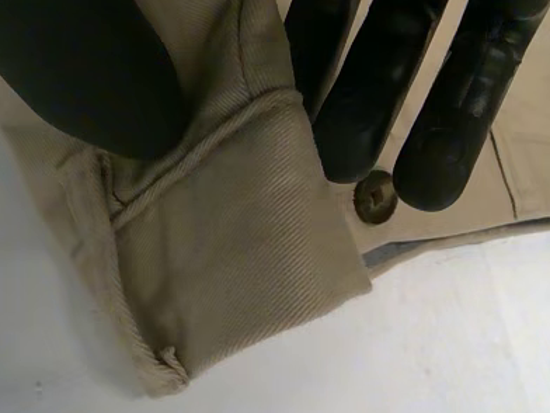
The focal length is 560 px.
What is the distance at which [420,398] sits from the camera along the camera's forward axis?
203 mm

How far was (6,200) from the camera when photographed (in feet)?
0.45

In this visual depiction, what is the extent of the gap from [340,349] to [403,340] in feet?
0.10

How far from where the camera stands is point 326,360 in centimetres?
18.2

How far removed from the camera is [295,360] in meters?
0.17

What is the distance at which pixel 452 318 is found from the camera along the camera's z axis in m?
0.22

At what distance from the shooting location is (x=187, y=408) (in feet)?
0.49

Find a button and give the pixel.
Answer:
[373,197]

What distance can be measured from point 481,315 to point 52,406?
0.17m

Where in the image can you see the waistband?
(225,240)

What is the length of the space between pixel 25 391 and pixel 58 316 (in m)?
0.02

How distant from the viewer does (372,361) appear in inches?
7.59

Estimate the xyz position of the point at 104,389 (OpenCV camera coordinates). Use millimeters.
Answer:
(-43, 46, 140)

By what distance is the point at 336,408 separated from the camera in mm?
180

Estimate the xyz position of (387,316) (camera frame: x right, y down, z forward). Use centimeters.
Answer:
(4.1, 4.0, 20.2)
